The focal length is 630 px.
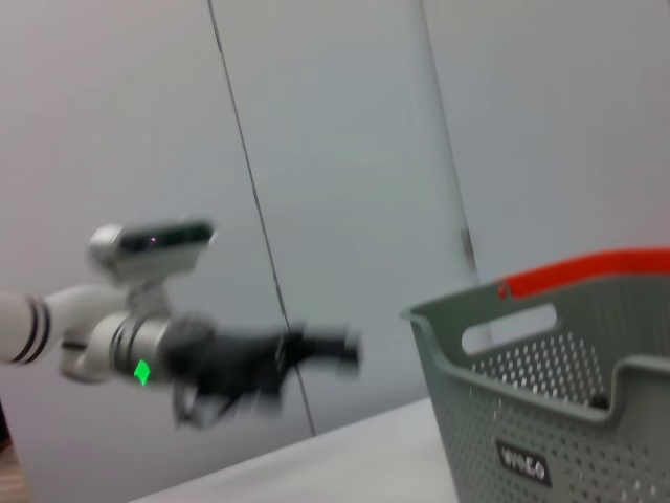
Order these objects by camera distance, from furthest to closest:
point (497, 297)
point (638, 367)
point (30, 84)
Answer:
point (30, 84), point (497, 297), point (638, 367)

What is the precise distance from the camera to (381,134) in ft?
3.158

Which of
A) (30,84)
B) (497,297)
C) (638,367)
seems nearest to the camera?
(638,367)

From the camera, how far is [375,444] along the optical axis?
0.807 meters

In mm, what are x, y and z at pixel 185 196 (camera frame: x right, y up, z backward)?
(-228, 83, -930)

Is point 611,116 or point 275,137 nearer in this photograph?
point 611,116

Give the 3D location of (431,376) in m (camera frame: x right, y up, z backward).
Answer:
(0.078, -0.106, -0.547)

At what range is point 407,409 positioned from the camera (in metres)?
0.907

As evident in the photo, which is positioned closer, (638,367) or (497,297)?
(638,367)

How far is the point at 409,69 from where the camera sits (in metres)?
0.962

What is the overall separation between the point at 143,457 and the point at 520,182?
2.197 feet

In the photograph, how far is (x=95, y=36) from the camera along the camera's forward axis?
2.965 feet

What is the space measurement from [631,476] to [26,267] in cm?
82.8

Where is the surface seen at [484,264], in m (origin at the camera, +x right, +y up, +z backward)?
(0.215, -0.017, -0.956)

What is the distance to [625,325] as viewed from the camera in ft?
2.114

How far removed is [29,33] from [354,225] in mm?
531

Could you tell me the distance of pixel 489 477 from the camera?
1.619 feet

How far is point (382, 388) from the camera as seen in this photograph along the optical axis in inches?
38.81

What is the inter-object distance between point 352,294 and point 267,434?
0.248 m

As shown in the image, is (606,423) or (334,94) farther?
(334,94)

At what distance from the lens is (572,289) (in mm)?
651

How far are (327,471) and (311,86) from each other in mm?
542

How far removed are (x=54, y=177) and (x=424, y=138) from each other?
540 millimetres
